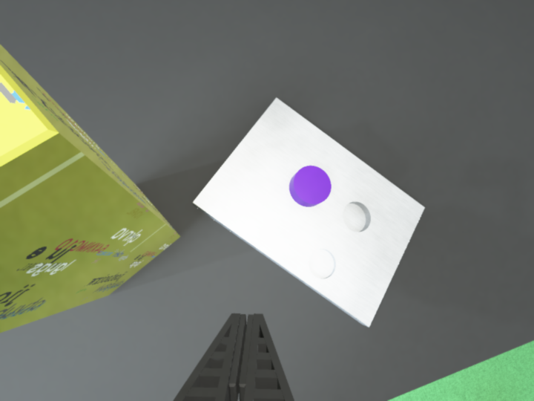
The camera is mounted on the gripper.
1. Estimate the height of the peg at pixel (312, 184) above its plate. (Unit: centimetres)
~1.4 cm
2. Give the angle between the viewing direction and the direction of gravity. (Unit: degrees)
~17°
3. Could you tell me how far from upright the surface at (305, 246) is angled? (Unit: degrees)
~90°
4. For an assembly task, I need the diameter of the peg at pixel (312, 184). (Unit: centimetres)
~3.6 cm
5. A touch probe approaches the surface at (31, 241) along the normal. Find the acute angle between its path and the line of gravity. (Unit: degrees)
~90°
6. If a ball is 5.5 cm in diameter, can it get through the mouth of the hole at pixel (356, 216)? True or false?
false
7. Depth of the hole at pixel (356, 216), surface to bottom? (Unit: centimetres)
~0.9 cm
